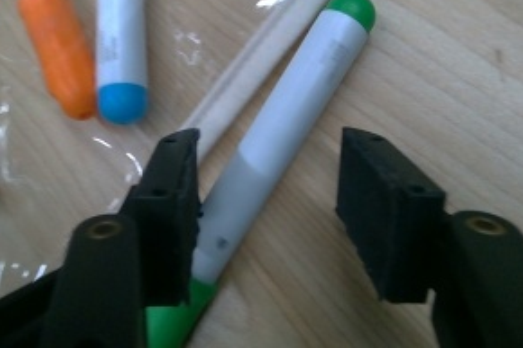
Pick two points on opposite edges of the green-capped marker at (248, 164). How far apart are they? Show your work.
True span: about 1.4 cm
Opposite edges: (233, 155), (276, 181)
Apparent span = sqrt((276 - 233)^2 + (181 - 155)^2) = 50 px
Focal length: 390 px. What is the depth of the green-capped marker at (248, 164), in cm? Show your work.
Distance = focal length * true span / apparent span = 390 * 1.4 / 50 = 10.9 cm
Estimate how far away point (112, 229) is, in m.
0.07
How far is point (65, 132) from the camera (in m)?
0.13
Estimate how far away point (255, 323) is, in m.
0.11
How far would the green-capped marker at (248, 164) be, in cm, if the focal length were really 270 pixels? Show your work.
Distance = focal length * true span / apparent span = 270 * 1.4 / 50 = 7.6 cm
